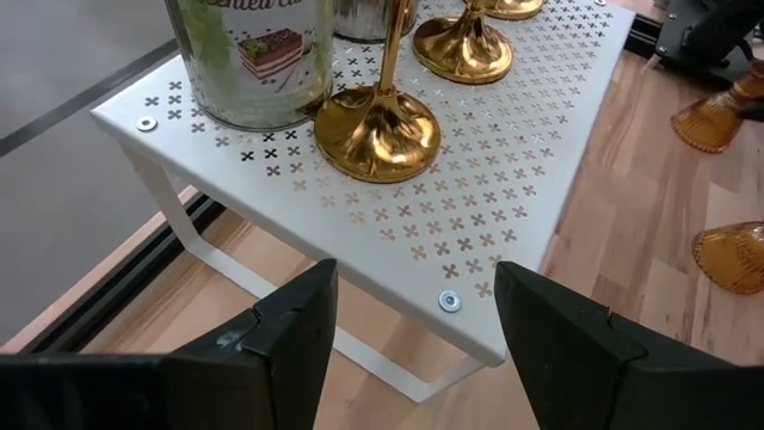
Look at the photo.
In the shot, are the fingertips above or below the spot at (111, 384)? above
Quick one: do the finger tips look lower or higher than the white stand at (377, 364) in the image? higher
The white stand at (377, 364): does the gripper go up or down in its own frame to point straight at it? down
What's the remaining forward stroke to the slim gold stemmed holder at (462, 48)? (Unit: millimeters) 166
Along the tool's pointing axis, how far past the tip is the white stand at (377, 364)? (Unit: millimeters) 143
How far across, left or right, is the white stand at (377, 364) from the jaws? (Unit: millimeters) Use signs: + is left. +16
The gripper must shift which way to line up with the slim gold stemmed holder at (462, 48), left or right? right
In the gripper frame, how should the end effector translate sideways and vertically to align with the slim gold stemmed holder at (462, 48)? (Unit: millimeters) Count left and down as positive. (-38, -73)
